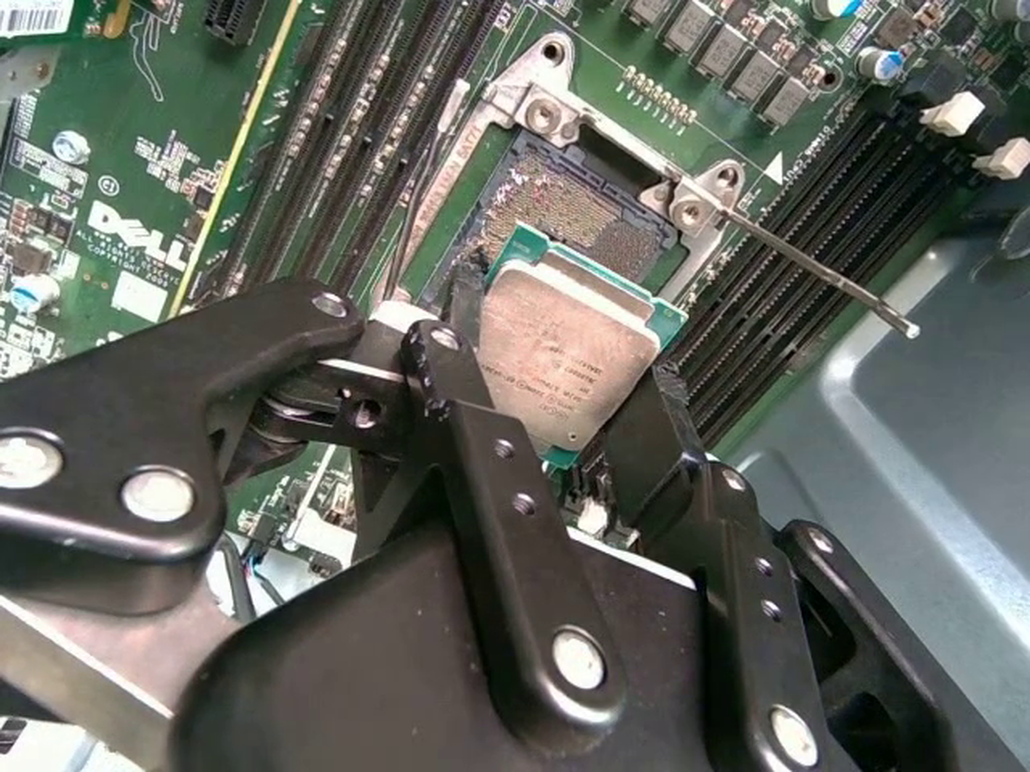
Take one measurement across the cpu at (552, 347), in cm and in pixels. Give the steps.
Real span ≈ 4.1 cm
Edges: (481, 302), (628, 395)
Span in pixels = √((628 − 481)² + (395 − 302)²) = 174 px
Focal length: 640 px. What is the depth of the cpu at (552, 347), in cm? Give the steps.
Distance from the camera = focal length × real span / span in pixels = 640 × 4.1 / 174 = 15.1 cm
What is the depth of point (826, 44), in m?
0.153
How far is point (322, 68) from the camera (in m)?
0.151
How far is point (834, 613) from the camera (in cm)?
10.2
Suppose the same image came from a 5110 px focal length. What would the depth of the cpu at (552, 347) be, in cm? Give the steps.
Distance from the camera = focal length × real span / span in pixels = 5110 × 4.1 / 174 = 120.4 cm
